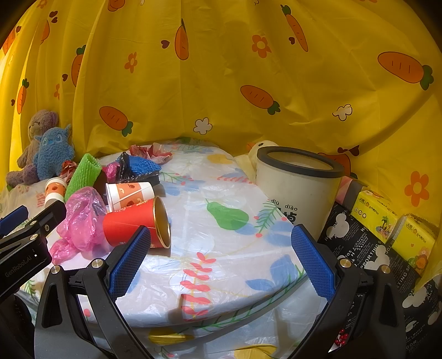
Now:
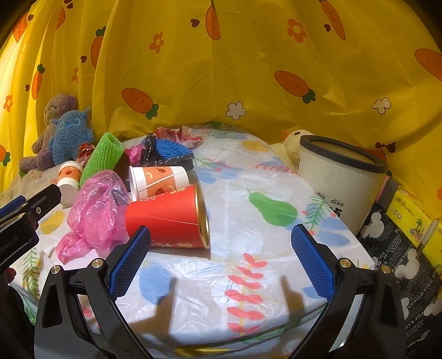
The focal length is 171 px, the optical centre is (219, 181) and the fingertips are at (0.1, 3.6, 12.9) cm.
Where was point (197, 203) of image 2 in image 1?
[155, 213]
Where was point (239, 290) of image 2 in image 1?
[191, 280]
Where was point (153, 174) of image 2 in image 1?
[124, 189]
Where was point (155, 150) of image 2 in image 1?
[128, 167]
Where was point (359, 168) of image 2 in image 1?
[311, 175]
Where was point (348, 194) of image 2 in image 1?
[300, 199]
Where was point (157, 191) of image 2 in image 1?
[128, 203]
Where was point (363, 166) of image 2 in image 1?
[315, 173]
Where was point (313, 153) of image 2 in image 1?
[266, 165]
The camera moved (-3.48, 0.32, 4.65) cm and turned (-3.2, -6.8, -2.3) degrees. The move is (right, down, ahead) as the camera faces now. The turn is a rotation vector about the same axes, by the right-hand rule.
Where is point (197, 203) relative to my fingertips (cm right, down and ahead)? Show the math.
Same point in image 1: (155, 213)
Lens distortion: too large to triangulate
Depth by eye ≈ 15.5 cm
Right of the camera = (x - centre x) × depth / focal length = (197 - 219) × 15.5 / 171 = -2.0 cm
Down from the camera = (y - centre y) × depth / focal length = (203 - 181) × 15.5 / 171 = 2.0 cm
Offset = (right, down, depth) - fingertips = (-2.0, 2.0, 15.5) - (0.1, 3.6, 12.9) = (-2.1, -1.6, 2.6) cm
Would closing now pinch that exact spot? no
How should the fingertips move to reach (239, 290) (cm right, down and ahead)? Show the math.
Same point in image 1: (191, 280)
Lens distortion: too large to triangulate
Depth by eye ≈ 13.7 cm
Right of the camera ≈ 1.8 cm
Down from the camera ≈ 10.3 cm
Offset = (right, down, depth) - fingertips = (1.8, 10.3, 13.7) - (0.1, 3.6, 12.9) = (1.7, 6.7, 0.8) cm
Would closing now pinch that exact spot? no
